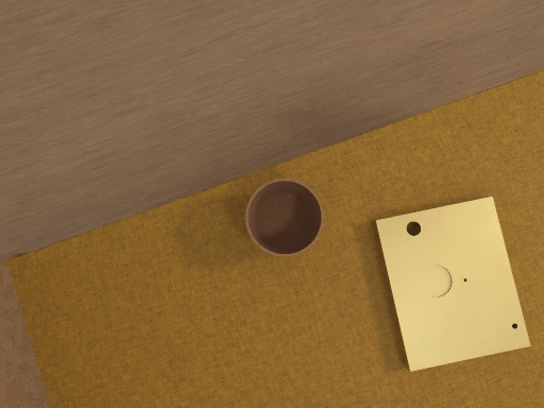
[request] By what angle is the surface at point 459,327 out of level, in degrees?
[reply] 0°
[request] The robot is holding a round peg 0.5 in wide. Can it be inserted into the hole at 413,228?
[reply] Yes
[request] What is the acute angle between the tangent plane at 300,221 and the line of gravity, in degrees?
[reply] 90°
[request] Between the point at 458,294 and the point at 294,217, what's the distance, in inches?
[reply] 9.9 in
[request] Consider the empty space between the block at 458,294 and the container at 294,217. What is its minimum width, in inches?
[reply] 3.3 in
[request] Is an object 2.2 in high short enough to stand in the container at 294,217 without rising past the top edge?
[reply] Yes
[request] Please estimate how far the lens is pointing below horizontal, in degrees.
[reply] 85°
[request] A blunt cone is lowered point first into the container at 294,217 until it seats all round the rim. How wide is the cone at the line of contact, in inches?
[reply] 3.7 in
